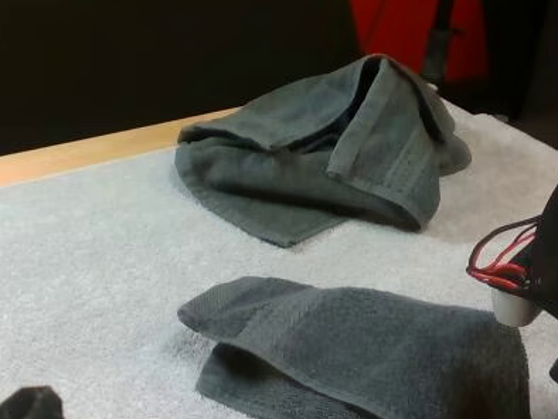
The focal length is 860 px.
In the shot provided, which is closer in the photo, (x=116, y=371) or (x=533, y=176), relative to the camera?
(x=116, y=371)

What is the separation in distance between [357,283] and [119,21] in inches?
17.15

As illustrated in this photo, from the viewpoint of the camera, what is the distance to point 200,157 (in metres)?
0.74

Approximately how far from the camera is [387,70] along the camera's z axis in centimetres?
71.2

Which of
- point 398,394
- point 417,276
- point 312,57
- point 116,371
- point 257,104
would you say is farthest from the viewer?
point 312,57

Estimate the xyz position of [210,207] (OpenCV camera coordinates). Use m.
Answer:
(-0.057, -0.002, 0.714)

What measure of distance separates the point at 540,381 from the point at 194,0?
0.58m

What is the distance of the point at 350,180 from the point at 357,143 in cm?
3.0

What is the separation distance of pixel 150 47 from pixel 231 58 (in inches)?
4.17

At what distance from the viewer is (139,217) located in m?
0.70

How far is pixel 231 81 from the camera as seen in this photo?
3.331ft

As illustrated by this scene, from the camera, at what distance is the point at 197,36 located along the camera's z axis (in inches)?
38.12

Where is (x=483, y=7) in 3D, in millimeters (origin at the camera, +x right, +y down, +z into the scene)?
(295, -291, 1251)

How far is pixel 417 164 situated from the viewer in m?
0.70

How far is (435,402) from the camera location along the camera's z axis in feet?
1.44

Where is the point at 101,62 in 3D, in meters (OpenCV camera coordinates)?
(-0.187, -0.154, 0.914)

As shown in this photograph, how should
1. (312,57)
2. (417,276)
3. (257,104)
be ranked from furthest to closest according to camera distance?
(312,57) > (257,104) > (417,276)

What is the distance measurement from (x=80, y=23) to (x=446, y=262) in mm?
462

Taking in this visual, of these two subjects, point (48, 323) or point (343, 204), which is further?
point (343, 204)

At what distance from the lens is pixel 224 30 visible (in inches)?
38.88

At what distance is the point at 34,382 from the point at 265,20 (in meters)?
0.60

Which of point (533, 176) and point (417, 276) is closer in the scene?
point (417, 276)

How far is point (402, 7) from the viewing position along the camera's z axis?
45.83 inches
